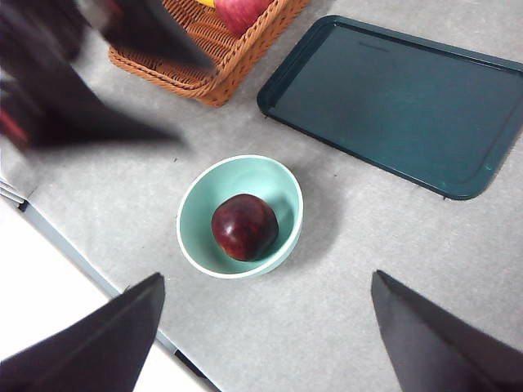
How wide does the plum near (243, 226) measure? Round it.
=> 6 cm.
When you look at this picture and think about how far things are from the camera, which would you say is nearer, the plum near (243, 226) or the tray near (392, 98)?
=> The plum.
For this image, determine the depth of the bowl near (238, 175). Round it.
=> 38 cm.
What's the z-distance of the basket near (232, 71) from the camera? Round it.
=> 43 cm.
